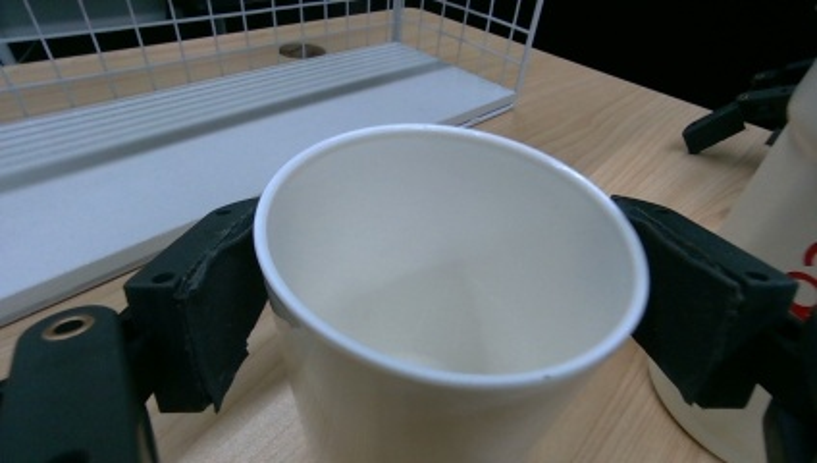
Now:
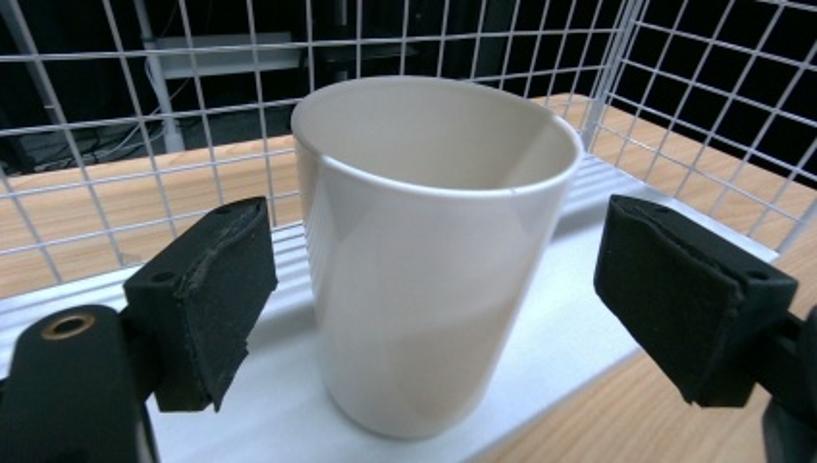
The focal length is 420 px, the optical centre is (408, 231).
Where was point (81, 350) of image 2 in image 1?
on the gripper
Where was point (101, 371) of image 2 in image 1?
on the gripper
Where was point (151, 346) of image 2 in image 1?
on the gripper
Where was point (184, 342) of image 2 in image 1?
on the gripper
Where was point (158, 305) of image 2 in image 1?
on the gripper
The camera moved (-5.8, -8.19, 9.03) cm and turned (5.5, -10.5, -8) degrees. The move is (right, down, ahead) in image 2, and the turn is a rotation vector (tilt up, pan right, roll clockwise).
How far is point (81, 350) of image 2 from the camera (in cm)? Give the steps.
Match in image 1: it moves with the camera, so can't triangulate
Estimated depth ≈ 5.8 cm
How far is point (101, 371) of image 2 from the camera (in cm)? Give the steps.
Match in image 1: it moves with the camera, so can't triangulate
Estimated depth ≈ 5.4 cm
